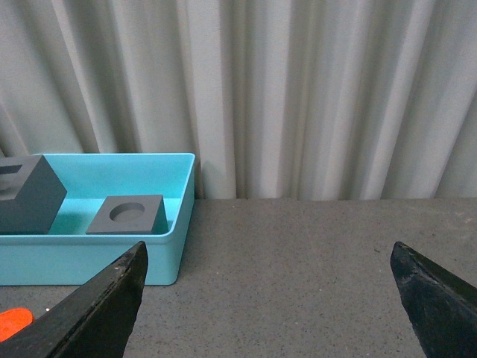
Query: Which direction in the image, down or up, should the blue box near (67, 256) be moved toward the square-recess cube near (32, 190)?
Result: Up
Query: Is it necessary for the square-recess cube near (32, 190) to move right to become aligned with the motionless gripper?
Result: Yes
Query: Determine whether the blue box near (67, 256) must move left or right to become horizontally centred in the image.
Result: Right
